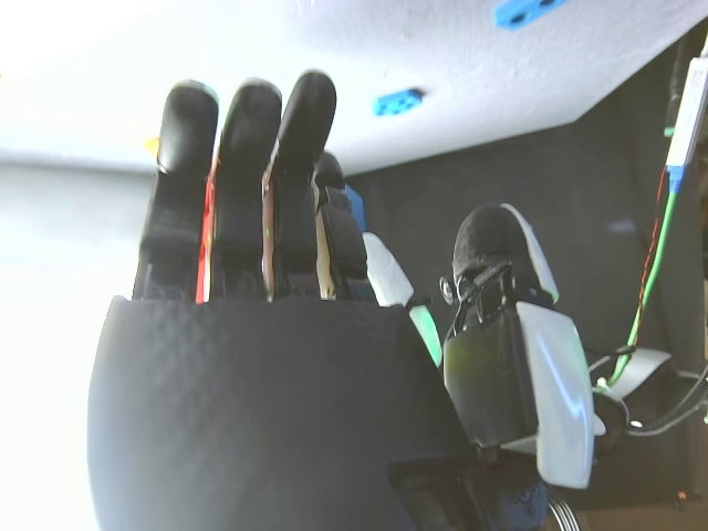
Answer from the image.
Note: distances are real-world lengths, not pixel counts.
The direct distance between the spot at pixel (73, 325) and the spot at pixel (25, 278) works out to 5.5 cm.
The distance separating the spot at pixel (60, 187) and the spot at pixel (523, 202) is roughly 78.4 cm.
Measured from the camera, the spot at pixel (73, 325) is 30.6 cm away.
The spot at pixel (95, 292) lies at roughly 32.4 cm from the camera.
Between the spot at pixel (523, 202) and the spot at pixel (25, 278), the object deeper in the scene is the spot at pixel (523, 202).
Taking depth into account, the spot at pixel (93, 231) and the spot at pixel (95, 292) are 5.8 cm apart.
